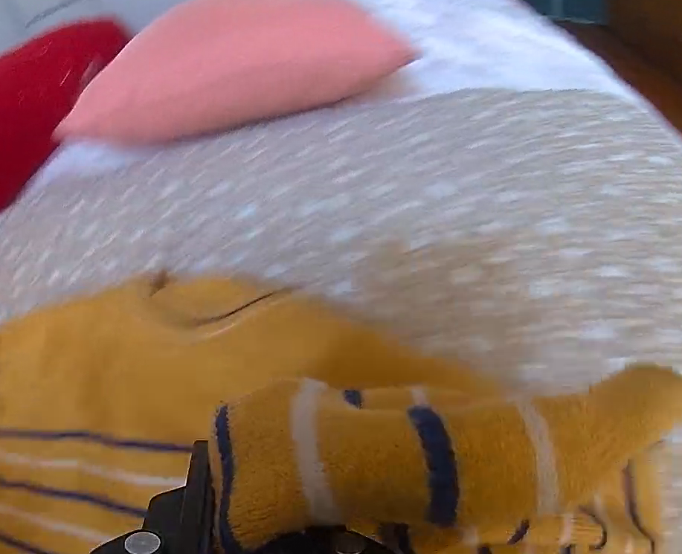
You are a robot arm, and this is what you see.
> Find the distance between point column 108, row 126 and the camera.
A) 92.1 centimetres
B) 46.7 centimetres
B
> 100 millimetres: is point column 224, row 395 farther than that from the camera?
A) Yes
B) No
A
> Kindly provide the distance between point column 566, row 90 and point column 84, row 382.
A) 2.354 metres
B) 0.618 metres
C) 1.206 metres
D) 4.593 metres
B
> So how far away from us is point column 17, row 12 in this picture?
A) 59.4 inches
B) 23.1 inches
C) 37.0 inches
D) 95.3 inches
A
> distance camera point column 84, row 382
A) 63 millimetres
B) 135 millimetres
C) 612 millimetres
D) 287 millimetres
D
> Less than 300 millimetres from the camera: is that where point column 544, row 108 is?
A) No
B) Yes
A
